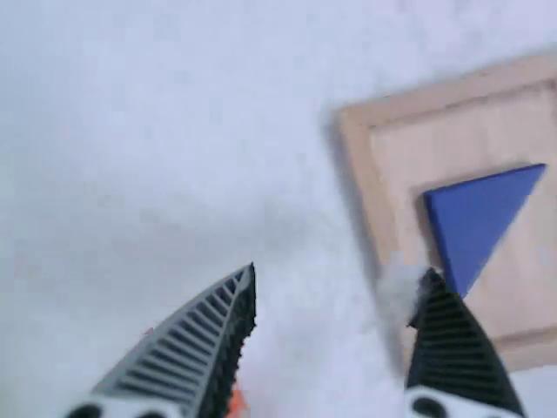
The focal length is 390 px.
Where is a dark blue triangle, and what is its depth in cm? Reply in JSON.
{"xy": [473, 212], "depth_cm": 15.8}
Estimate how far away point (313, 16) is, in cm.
16.0
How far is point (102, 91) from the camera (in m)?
0.17
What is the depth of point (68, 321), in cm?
17.8
